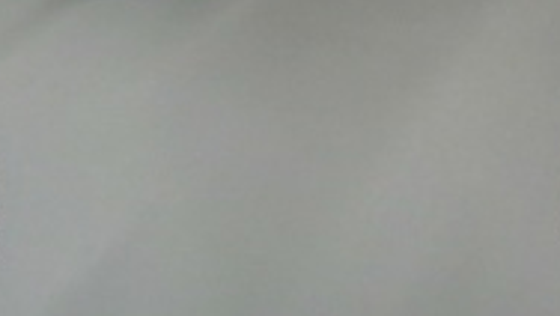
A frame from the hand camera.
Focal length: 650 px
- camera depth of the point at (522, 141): 210 millimetres
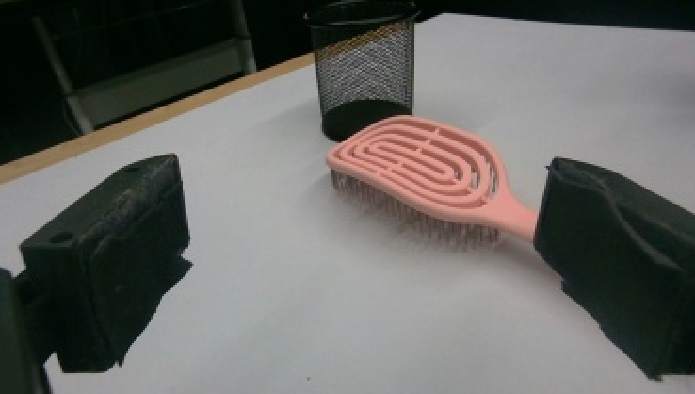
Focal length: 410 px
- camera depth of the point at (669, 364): 69 millimetres
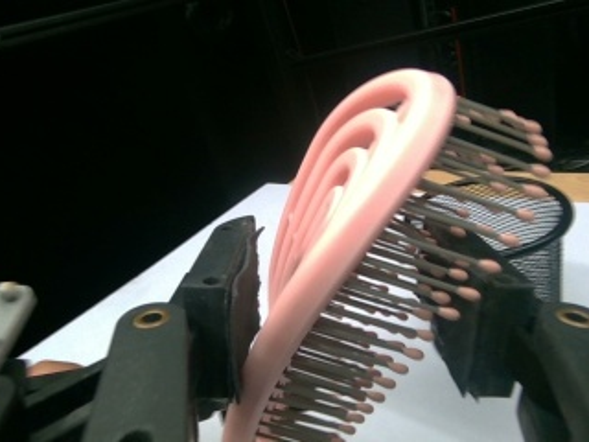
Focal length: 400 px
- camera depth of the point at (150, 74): 1185 millimetres
